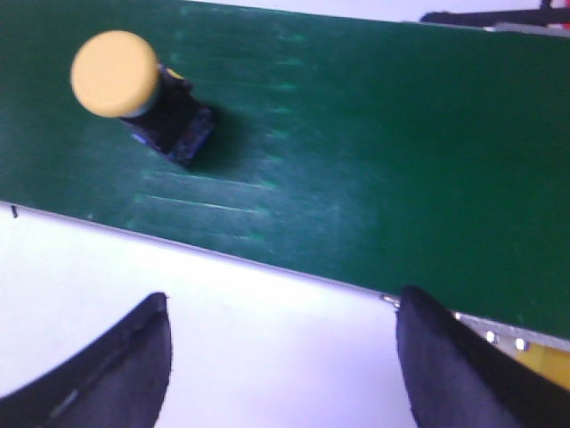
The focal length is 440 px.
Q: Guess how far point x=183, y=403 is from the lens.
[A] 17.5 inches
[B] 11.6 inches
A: B
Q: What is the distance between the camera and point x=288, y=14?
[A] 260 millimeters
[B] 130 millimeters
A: A
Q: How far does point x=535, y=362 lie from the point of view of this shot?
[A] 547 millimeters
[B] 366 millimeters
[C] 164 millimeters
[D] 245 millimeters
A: D
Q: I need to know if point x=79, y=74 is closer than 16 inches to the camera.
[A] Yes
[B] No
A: A
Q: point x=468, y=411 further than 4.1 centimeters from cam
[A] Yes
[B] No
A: A
